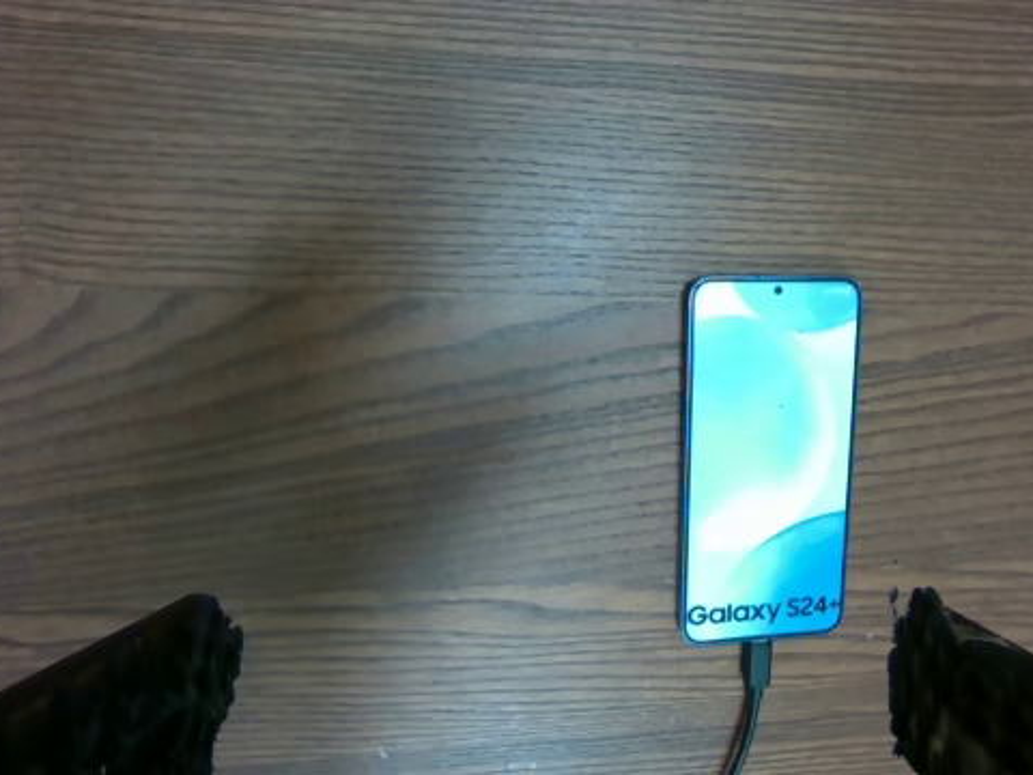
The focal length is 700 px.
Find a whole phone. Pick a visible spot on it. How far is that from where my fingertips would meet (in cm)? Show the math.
Where the fingertips would meet: pixel (565, 636), depth ≈ 9.5 cm
Whole phone: pixel (769, 459), depth ≈ 29.6 cm
Ahead = object depth − fingertip depth = 29.6 − 9.5 = 20.1 cm
Right of the fingertips ≈ 8.4 cm
Down from the fingertips ≈ -0.4 cm
Total distance = √(ahead² + right² + down²) = √(20.1² + 8.4² + (-0.4)²) = 21.8 cm
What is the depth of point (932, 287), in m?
0.31
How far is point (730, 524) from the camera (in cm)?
29.7
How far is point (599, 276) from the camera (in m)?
0.28
